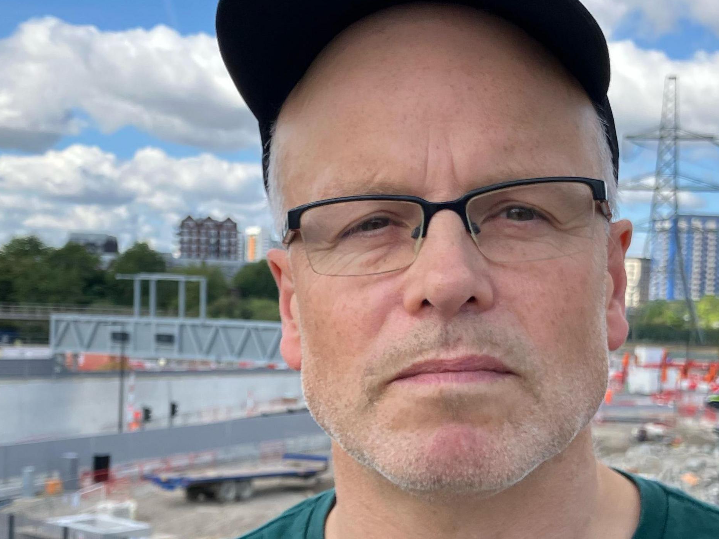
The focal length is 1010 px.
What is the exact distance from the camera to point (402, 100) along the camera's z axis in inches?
62.9

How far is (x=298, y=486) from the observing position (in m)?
35.2

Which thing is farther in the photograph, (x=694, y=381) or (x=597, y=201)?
(x=694, y=381)

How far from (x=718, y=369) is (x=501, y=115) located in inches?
2782

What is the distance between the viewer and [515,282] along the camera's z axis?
149 cm

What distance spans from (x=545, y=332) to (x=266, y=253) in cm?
60

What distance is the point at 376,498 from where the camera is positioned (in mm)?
1688

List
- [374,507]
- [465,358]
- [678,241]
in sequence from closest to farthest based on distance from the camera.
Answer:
[465,358] → [374,507] → [678,241]

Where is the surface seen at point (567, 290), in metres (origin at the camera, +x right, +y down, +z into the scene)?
(0.32, 0.03, 1.53)

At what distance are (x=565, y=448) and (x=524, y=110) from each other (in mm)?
533

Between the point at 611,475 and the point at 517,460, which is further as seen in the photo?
the point at 611,475

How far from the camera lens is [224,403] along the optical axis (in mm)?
62494

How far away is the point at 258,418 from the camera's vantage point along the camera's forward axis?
137ft

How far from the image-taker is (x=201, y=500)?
33.0 m

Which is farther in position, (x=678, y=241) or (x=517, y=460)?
(x=678, y=241)

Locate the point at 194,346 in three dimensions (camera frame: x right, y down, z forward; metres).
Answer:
(-8.37, 3.92, 51.74)

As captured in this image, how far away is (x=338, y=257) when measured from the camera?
1605 mm

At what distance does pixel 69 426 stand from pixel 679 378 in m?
38.1

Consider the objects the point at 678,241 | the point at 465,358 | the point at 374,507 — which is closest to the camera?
the point at 465,358

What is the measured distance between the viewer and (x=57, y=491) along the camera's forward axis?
109 ft

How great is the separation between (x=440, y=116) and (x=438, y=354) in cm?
39

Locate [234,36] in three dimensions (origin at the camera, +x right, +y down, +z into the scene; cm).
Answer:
(-21, -39, 171)

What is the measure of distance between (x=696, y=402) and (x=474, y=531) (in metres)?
61.4
